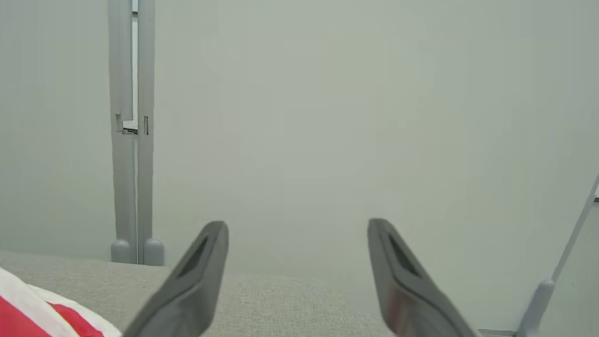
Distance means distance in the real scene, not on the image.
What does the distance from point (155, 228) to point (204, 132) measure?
0.237 m

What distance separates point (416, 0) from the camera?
665 millimetres

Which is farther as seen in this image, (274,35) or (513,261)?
(513,261)

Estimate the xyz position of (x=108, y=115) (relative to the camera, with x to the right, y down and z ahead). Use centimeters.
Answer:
(-35.9, -10.1, 65.4)

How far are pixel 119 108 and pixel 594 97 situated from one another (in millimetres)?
945

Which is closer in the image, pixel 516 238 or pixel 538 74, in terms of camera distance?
pixel 538 74

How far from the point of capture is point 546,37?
0.701 m

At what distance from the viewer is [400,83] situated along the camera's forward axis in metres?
0.699

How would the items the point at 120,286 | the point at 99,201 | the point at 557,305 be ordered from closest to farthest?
the point at 120,286 → the point at 99,201 → the point at 557,305

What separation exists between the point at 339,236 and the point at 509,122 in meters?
0.418

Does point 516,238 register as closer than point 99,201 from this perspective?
No

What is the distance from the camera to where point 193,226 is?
73.4cm

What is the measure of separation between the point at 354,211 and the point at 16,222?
71.0 centimetres

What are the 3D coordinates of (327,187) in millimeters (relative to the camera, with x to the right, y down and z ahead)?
(58, 42, 738)

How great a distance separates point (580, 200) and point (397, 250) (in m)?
0.936

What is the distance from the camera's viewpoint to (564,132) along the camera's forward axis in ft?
2.478

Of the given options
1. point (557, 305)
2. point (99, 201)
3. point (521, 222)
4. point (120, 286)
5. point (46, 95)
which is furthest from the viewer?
point (557, 305)

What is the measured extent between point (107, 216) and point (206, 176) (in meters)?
0.226

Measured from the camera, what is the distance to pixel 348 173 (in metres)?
0.735

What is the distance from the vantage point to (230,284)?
16.32 inches

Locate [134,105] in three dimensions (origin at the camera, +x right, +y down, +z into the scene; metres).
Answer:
(-0.312, -0.118, 0.663)

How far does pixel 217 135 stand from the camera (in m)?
0.692

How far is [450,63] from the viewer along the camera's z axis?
2.290ft
